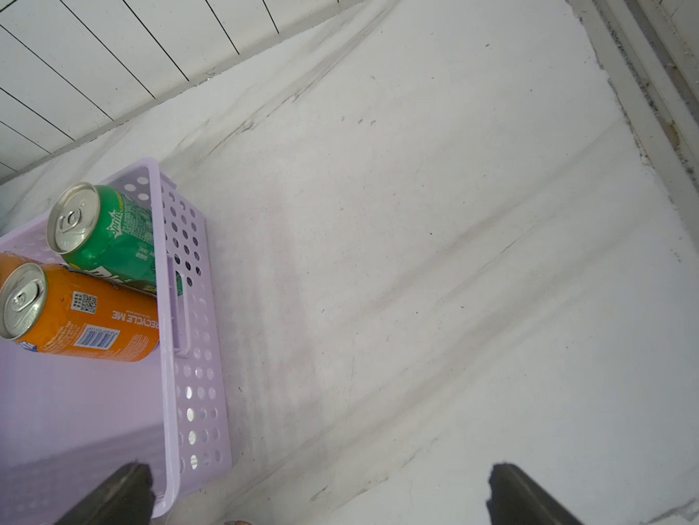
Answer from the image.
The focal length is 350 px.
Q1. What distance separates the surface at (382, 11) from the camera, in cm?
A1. Around 38.1 centimetres.

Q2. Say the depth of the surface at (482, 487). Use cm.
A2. Around 22.9 centimetres.

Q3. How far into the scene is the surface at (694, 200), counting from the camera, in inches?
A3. Around 9.9 inches.

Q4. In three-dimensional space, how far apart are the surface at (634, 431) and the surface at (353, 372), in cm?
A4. Around 17.5 centimetres.

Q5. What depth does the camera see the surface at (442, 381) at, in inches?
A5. Around 10.0 inches.

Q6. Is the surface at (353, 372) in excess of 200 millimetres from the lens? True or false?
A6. True.

